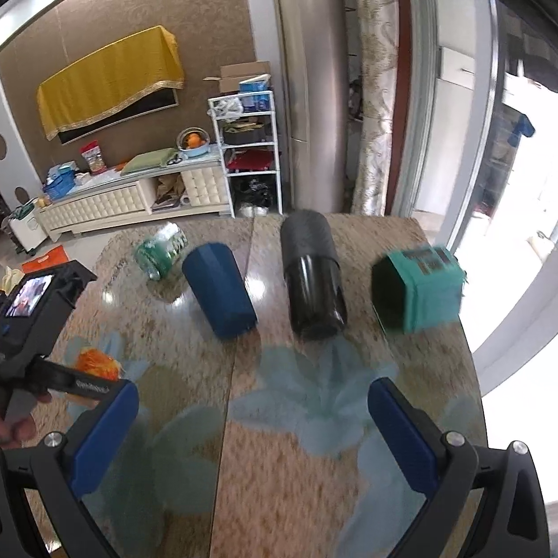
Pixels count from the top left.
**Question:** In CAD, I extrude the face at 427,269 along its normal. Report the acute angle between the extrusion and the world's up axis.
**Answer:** 1 deg.

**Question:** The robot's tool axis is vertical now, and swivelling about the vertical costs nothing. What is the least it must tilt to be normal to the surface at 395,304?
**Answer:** 89 deg.

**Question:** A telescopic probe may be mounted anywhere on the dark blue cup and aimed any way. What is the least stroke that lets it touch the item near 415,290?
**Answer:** 0.149 metres.

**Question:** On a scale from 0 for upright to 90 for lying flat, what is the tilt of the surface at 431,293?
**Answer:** 32 deg.

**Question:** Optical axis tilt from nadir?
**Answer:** 43 deg.

